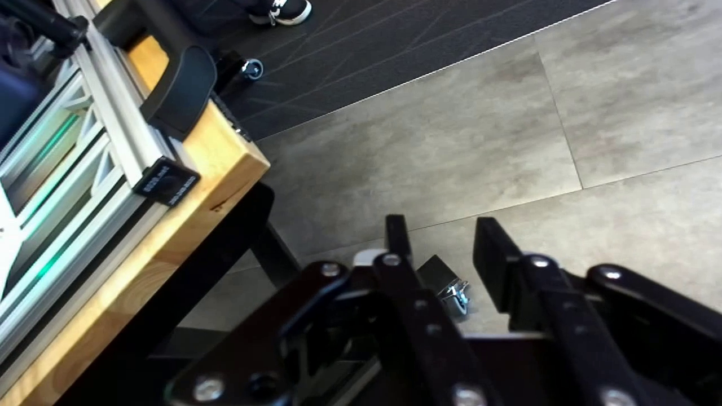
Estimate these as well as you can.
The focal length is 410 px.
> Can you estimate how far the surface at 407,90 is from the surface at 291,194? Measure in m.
0.462
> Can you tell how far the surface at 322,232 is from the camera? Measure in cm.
115.8
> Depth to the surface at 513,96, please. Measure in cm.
103.4
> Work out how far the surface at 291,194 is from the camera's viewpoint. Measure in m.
1.258
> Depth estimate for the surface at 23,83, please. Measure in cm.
44.0
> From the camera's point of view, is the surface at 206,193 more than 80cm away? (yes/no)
No.
